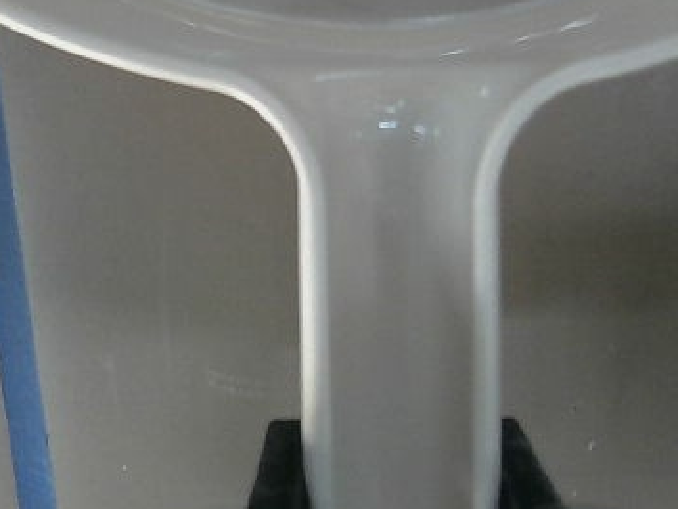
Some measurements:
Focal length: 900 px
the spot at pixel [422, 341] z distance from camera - 0.142 m
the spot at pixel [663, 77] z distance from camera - 0.199 m
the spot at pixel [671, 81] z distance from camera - 0.199 m
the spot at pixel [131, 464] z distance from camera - 0.225 m
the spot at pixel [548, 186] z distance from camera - 0.205 m
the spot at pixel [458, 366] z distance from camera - 0.141 m
